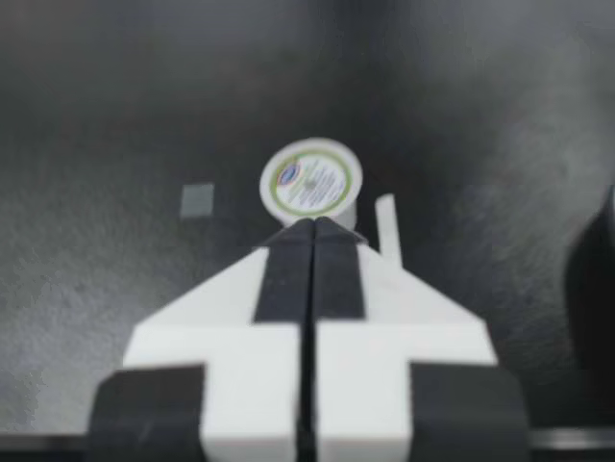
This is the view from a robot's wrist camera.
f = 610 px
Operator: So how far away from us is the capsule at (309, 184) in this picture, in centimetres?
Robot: About 29.9 cm from the camera.
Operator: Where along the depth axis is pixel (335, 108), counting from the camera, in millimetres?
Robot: The camera is 376 mm from pixel (335, 108).
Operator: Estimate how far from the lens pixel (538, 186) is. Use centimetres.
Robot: 32.5 cm or so.
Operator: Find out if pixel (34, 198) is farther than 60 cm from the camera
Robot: No
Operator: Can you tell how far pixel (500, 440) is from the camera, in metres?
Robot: 0.058 m or so.
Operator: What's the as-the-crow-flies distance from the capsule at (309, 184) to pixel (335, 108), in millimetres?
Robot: I'd say 95 mm.
